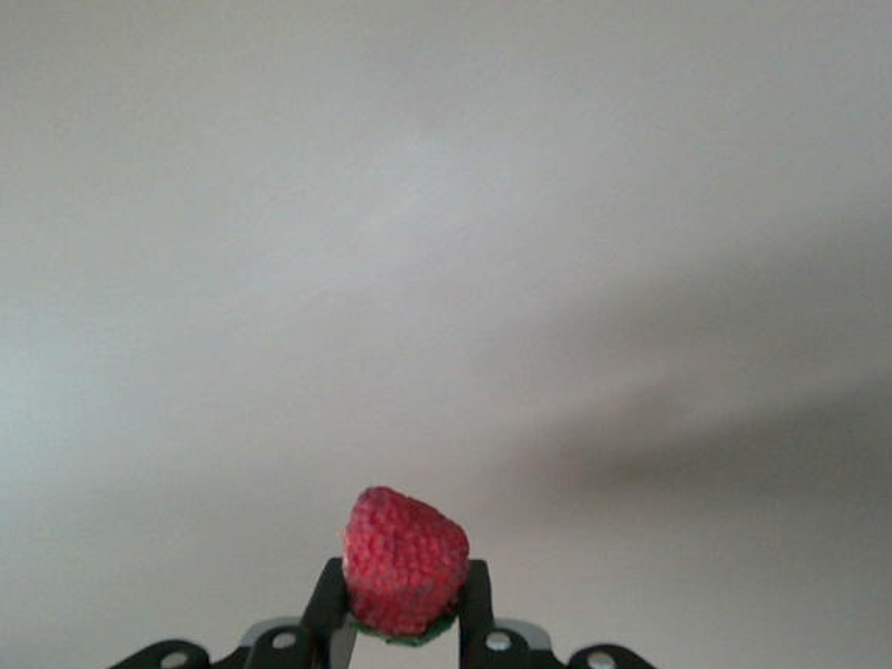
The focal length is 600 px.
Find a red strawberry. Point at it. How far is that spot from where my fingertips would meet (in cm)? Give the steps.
Where the fingertips would meet: at (409, 595), depth ≈ 16.4 cm
Red strawberry: at (405, 567), depth ≈ 14.0 cm
Ahead = object depth − fingertip depth = 14.0 − 16.4 = -2.4 cm
Right of the fingertips ≈ 0.1 cm
Down from the fingertips ≈ -1.5 cm
Total distance = √(ahead² + right² + down²) = √((-2.4)² + 0.1² + (-1.5)²) = 2.8 cm
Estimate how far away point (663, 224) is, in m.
0.240
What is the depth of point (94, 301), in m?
0.312
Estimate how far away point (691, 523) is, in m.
0.262
